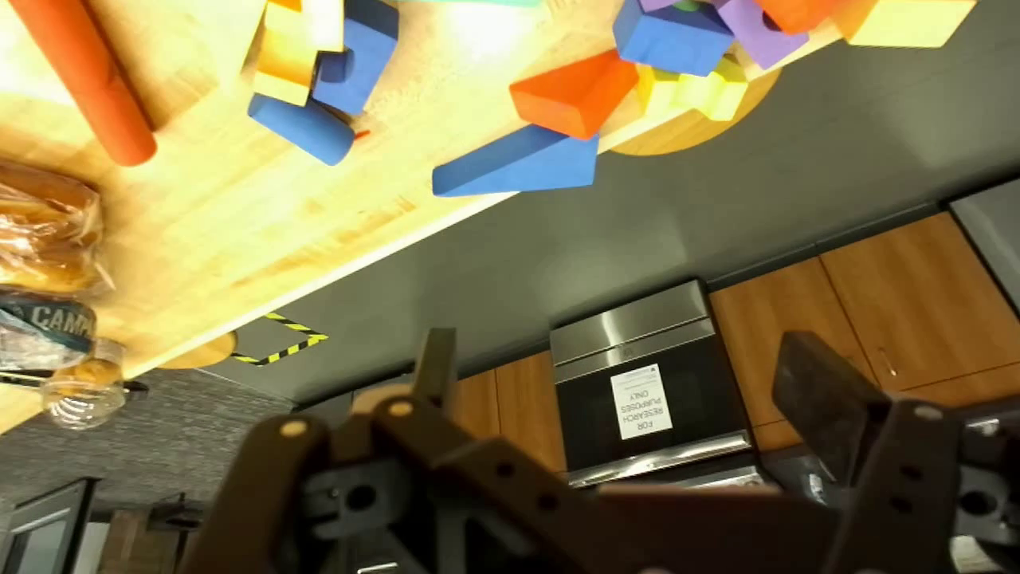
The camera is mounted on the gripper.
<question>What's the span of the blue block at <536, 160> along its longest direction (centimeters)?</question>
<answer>roughly 14.1 centimeters</answer>
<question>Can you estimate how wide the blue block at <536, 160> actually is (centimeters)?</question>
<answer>roughly 5.0 centimeters</answer>
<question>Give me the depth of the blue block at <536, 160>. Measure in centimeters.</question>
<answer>roughly 50.2 centimeters</answer>
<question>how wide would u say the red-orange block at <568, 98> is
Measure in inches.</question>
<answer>roughly 2.4 inches</answer>
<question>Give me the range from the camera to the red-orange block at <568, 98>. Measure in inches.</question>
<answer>roughly 17.7 inches</answer>
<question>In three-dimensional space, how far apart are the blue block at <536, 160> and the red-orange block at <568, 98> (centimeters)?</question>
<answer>roughly 6.7 centimeters</answer>
